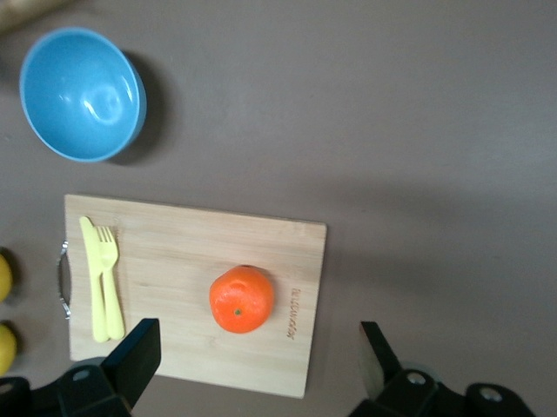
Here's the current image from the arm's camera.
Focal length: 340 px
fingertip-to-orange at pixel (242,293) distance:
20.9 centimeters
